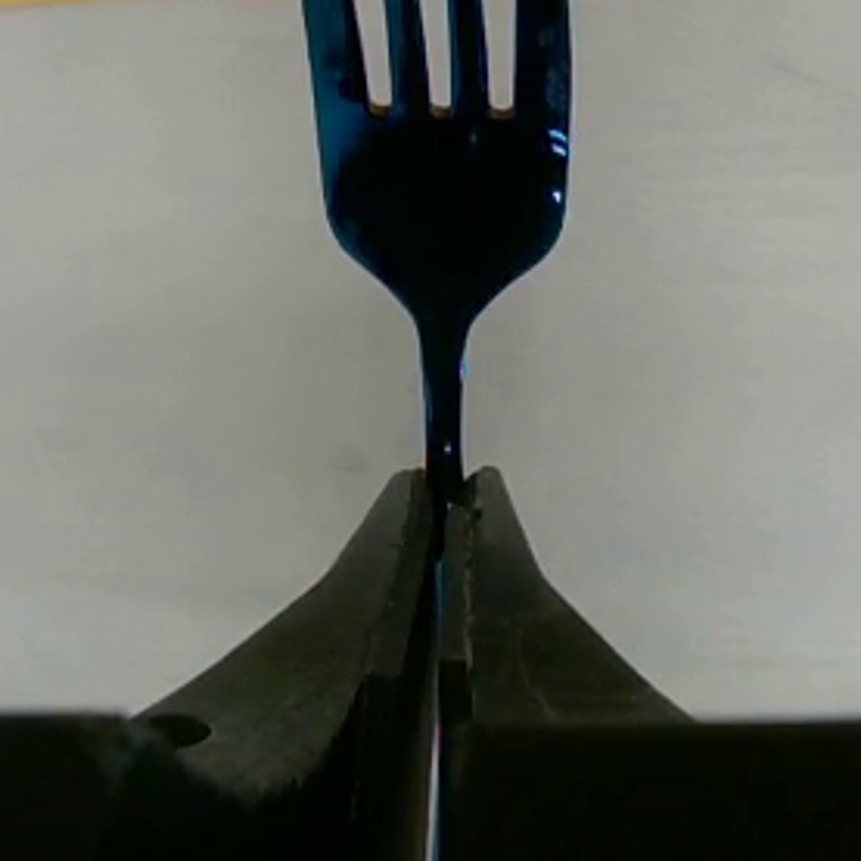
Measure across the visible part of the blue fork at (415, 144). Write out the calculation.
Actual size ≈ 2.6 cm
Edges: (322, 155), (566, 128)
Size in pixels = sqrt((566 - 322)^2 + (155 - 128)^2) = 245 px
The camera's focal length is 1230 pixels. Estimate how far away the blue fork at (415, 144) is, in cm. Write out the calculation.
Distance from the camera = focal length * actual size / size in pixels = 1230 * 2.6 / 245 = 13.1 cm
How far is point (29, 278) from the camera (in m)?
0.27
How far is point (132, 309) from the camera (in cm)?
26.8
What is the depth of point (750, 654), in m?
0.29
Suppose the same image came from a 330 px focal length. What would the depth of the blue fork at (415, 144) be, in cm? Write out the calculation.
Distance from the camera = focal length * actual size / size in pixels = 330 * 2.6 / 245 = 3.5 cm
